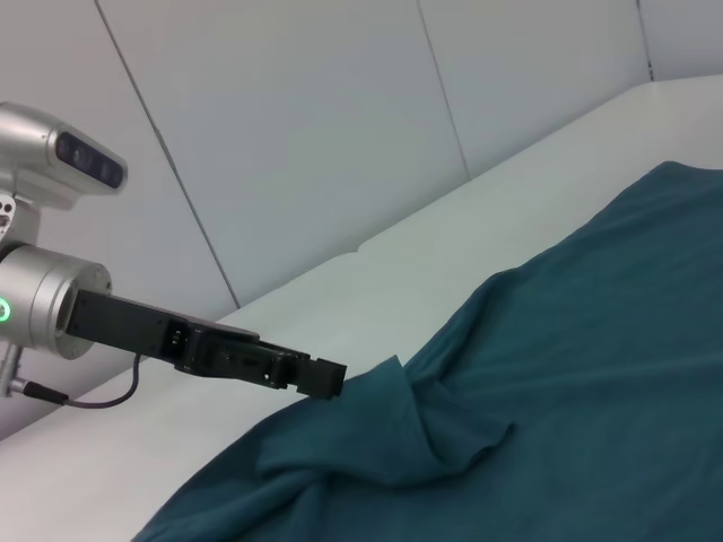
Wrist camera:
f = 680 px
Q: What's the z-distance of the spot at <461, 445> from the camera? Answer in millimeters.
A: 420 mm
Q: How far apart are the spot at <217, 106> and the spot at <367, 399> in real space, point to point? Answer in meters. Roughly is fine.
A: 0.44 m
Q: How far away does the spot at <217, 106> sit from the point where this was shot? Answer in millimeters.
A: 778 mm
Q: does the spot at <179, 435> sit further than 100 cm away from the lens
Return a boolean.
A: false
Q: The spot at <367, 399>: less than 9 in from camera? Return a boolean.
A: false
